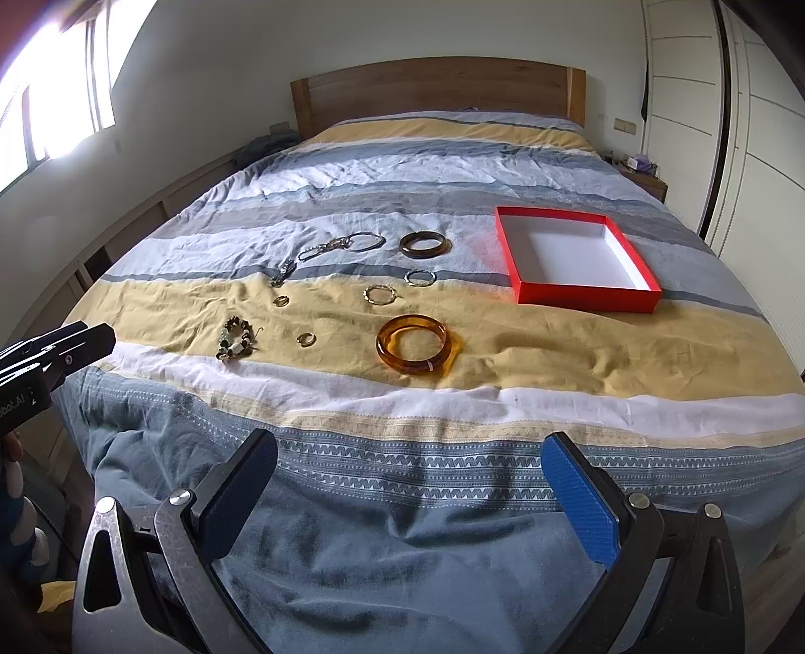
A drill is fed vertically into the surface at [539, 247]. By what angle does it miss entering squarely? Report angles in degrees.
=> 3
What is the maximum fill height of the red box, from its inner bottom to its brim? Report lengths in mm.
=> 38
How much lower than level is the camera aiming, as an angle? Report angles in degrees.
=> 43
